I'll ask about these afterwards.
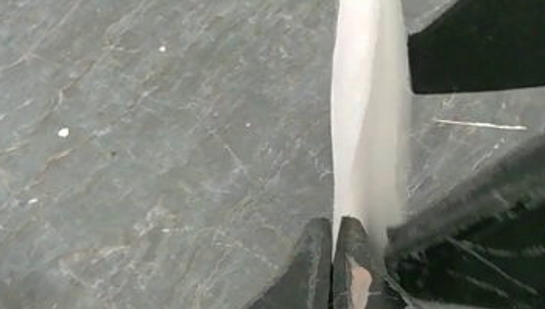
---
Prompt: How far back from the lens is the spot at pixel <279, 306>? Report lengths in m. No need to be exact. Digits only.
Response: 0.10

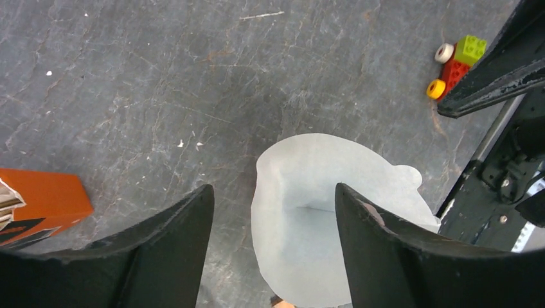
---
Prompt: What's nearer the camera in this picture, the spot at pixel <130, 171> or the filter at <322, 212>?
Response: filter at <322, 212>

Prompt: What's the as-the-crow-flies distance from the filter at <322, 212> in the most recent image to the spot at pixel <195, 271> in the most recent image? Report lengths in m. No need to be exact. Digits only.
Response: 0.09

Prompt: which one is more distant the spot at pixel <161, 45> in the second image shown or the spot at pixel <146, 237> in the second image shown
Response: spot at pixel <161, 45> in the second image shown

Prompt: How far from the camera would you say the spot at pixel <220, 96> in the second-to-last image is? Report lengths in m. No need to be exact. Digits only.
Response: 0.52

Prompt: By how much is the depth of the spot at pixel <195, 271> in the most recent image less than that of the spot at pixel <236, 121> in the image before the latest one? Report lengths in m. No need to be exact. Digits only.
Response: 0.40

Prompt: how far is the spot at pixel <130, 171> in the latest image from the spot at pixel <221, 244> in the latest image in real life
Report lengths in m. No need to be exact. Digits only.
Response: 0.16

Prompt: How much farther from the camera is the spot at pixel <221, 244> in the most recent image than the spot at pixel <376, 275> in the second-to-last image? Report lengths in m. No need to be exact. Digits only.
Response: 0.26

